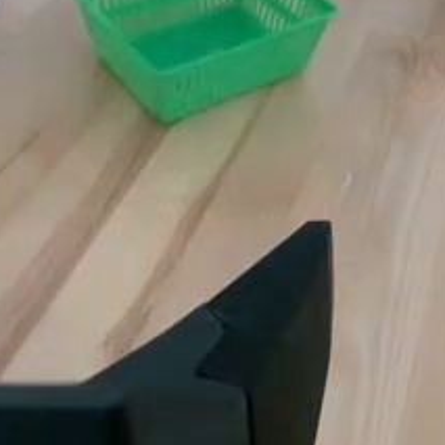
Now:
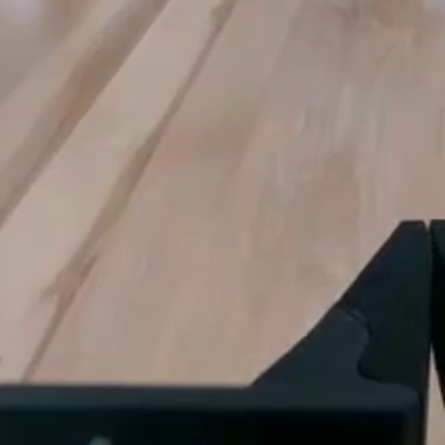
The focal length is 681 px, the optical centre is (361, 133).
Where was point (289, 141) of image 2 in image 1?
[334, 201]
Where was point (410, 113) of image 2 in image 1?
out of view
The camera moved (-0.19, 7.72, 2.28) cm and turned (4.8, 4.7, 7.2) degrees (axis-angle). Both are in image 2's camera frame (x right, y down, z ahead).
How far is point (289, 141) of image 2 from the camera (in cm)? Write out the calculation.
Match in image 1: (334, 201)
Lens distortion: small
Without the rotation = (334, 201) rotated by (-4.8, -4.7, -7.2) degrees = (290, 266)
Shift in y = 266 - 141 = 125 px
Pixels from centre = 266 - 133 = 133 px
Depth = (focal length * move down - pixels from centre * move ahead) / shift = (681 * 7.72 - 133 * 2.28) / 125 = (5257.32 - 303.24) / 125 = 4954.08 / 125 = 39.6 cm
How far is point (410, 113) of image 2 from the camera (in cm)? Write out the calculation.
Match in image 1: out of view, so can't triangulate
Estimated depth: about 44.1 cm
